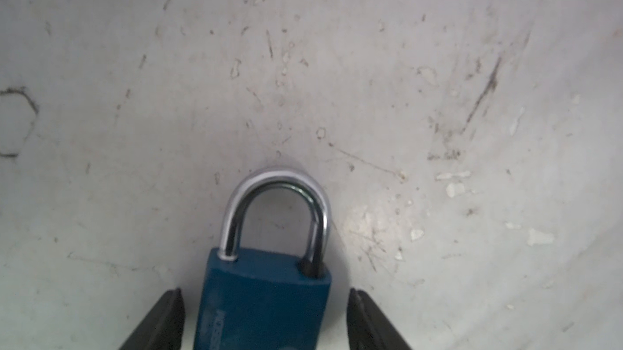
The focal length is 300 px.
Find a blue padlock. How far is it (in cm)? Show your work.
Position in the image: (265, 292)
Endpoints: (206, 268), (329, 289)
Span in pixels = √((329 - 206)² + (289 - 268)²) = 125 px
Actual span ≈ 3.6 cm
Distance = focal length · actual span / span in pixels = 300 · 3.6 / 125 = 8.6 cm
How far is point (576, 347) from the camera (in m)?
0.108
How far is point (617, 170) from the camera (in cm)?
9.8
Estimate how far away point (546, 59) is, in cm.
9.1
